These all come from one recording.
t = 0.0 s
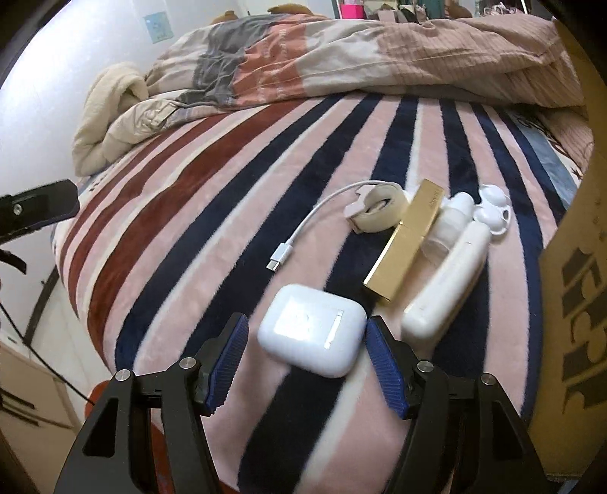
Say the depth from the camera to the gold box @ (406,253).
The gold box @ (406,253) appears at a camera distance of 12.0cm.
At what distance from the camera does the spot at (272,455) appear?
The camera sees the spot at (272,455) at a depth of 8.6cm.
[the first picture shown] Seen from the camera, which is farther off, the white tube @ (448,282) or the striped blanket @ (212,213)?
Ranking the white tube @ (448,282) and the striped blanket @ (212,213) by depth, the farther comes out as the striped blanket.
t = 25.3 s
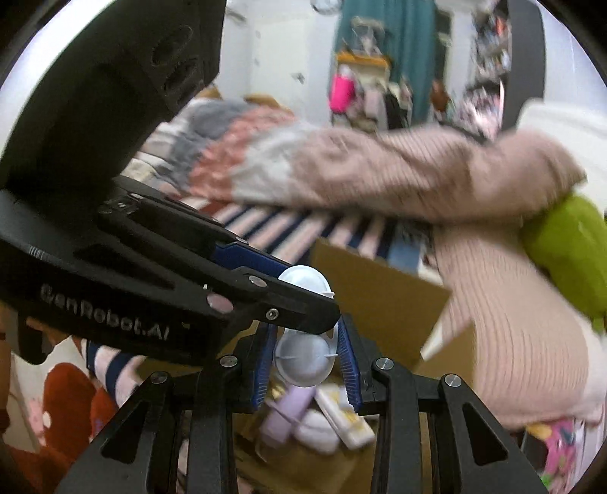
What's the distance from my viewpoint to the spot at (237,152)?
Measured from the camera, the spot at (237,152) is 56.1cm away.
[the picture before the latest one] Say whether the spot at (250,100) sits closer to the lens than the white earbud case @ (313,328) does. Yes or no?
No
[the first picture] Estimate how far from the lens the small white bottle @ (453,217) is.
The range from the camera to the small white bottle @ (453,217) is 12.4cm.
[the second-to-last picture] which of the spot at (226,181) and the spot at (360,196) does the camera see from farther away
Between the spot at (226,181) and the spot at (360,196), the one lying at greater depth is the spot at (226,181).
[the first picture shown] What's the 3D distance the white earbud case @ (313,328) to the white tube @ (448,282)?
From the white earbud case @ (313,328) to the white tube @ (448,282) it is 6.8cm.
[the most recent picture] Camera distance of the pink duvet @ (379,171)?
Looking through the camera, the pink duvet @ (379,171) is about 43.9cm away.
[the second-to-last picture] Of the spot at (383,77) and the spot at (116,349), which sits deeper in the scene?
Out of the spot at (383,77) and the spot at (116,349), the one further from the camera is the spot at (383,77).
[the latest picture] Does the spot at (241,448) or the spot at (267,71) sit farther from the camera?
Measured from the camera, the farther of the spot at (241,448) and the spot at (267,71) is the spot at (267,71).
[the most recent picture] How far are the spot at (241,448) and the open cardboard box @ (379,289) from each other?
In the real scene, the spot at (241,448) and the open cardboard box @ (379,289) are separated by 21.1cm, point to point.
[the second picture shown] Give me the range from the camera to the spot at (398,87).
The spot at (398,87) has a depth from the camera of 179.9cm.
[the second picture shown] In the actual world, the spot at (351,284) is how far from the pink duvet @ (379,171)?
The 3D distance between the spot at (351,284) and the pink duvet @ (379,171) comes to 33.9cm.
